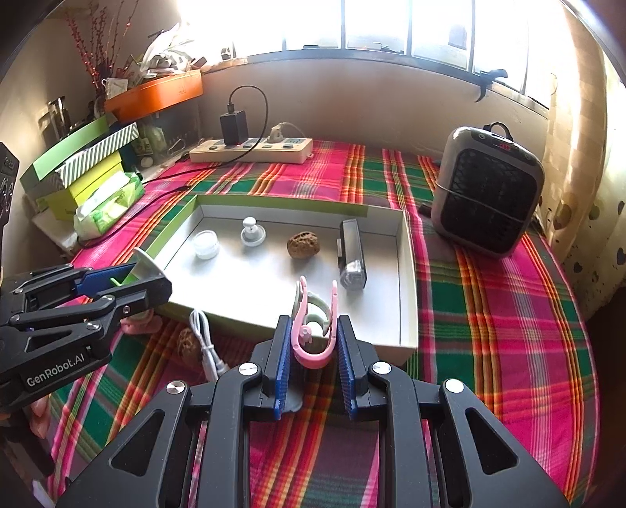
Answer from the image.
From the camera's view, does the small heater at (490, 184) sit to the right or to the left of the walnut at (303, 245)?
Right

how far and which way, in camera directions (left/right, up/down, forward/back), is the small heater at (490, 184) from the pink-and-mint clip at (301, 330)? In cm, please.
Right 17.7 cm, up 10.6 cm and forward 7.1 cm

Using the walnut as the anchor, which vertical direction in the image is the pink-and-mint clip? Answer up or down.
Down

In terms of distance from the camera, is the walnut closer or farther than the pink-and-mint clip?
Farther

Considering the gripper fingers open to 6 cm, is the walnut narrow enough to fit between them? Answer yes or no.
Yes

